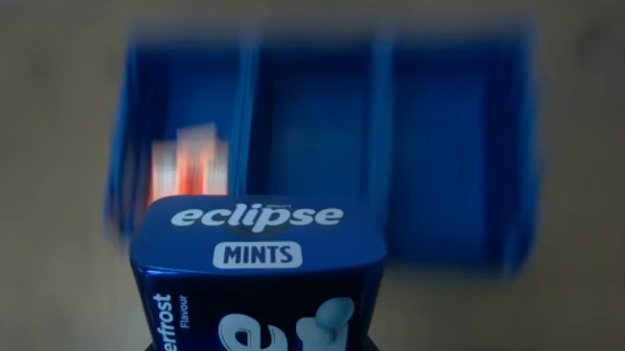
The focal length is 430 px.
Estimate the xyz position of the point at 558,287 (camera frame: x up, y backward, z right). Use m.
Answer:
(-0.090, -0.356, 0.195)

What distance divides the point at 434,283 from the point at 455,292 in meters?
0.018

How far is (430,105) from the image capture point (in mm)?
393

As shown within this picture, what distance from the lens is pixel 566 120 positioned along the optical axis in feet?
1.302

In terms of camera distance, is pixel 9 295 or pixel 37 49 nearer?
pixel 9 295

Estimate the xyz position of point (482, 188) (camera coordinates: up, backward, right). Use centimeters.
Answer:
(-1.2, -37.6, 14.2)

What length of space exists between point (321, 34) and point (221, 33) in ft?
0.336

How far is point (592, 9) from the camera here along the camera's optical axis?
0.426 meters

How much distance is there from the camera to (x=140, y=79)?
13.78 inches

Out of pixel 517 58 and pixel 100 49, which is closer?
pixel 517 58

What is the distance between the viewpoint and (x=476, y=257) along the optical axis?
35.7cm

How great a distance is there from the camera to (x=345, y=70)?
356 millimetres

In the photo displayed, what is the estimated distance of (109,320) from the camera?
0.365 metres

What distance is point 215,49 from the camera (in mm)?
349

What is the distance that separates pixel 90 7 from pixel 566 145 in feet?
1.625

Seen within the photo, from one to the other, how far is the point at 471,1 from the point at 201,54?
0.265m

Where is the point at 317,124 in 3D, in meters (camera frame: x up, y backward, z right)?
(0.045, -0.387, 0.004)

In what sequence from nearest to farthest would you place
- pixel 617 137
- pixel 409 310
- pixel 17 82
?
pixel 409 310, pixel 617 137, pixel 17 82

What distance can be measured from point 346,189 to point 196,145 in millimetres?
134

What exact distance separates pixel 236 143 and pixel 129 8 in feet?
0.839

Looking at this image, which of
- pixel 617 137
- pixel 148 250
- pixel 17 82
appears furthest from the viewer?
pixel 17 82

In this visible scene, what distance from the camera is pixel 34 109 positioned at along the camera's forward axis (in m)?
0.433

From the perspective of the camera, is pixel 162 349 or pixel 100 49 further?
pixel 100 49
